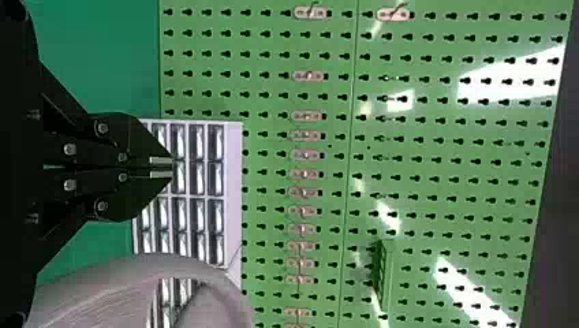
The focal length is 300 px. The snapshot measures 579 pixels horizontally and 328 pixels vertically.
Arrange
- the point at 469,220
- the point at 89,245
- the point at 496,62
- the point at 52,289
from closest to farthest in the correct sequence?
the point at 52,289, the point at 89,245, the point at 496,62, the point at 469,220

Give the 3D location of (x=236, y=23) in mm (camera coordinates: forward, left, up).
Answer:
(730, 130, 353)

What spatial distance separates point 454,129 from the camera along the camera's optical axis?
0.736m

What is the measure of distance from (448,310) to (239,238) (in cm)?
60.7

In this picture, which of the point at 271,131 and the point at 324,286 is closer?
the point at 271,131

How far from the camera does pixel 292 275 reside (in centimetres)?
81.5

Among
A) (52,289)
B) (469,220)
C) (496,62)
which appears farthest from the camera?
(469,220)

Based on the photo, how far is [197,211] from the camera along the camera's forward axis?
2.144 feet

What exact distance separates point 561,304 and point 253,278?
905 mm

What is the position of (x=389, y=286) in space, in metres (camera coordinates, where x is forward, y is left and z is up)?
(0.736, -0.253, -0.301)

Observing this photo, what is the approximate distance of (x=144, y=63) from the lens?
681 mm

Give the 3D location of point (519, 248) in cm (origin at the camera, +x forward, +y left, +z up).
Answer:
(76.9, -60.7, -21.5)

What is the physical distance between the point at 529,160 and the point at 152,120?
0.905 meters

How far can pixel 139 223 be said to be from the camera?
2.157 feet

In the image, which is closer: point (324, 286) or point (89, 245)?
point (89, 245)

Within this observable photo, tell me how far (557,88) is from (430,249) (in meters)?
0.500

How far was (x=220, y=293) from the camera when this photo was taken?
28.1 centimetres

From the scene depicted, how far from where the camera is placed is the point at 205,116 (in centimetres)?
76.5

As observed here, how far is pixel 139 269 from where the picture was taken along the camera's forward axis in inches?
8.29

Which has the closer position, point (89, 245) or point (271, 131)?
point (89, 245)

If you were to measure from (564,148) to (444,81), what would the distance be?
39.2cm

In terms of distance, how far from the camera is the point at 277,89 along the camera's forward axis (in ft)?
2.451

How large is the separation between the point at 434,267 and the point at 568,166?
45.8 centimetres
